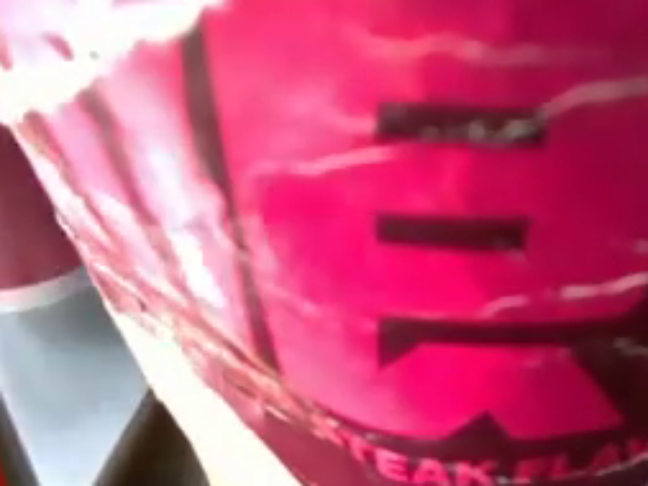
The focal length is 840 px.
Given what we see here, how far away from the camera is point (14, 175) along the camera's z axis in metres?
0.17

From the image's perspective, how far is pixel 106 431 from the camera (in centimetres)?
20.7

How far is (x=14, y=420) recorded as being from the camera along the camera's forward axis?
0.22m

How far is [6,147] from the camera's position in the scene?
166 millimetres
